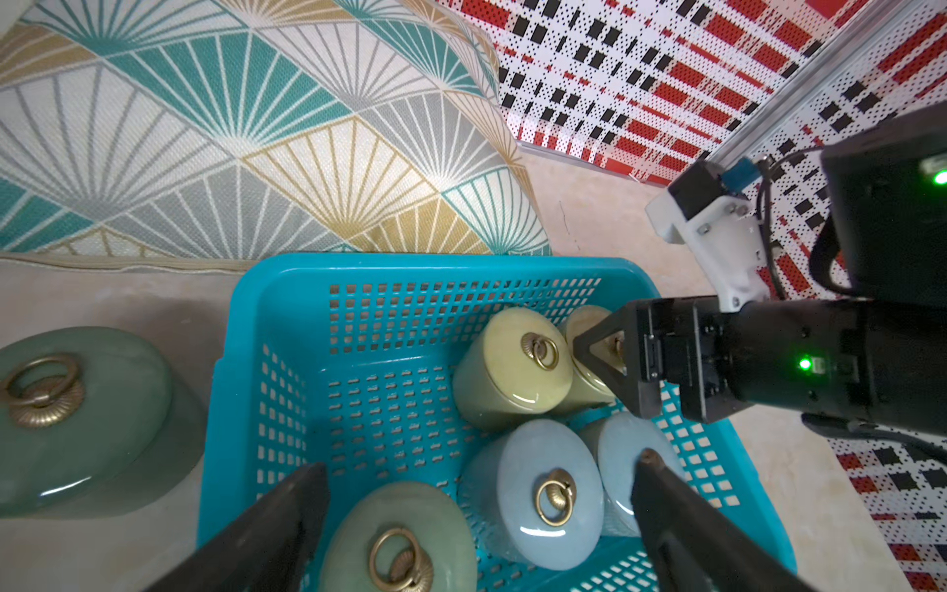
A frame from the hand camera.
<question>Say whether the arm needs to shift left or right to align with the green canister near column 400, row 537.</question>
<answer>Confirmed: left.</answer>
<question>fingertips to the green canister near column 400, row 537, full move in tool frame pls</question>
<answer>It's 3.9 cm to the left, 9.0 cm down and 3.5 cm forward.</answer>
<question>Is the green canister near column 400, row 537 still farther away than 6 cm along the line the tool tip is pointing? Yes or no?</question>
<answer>No</answer>
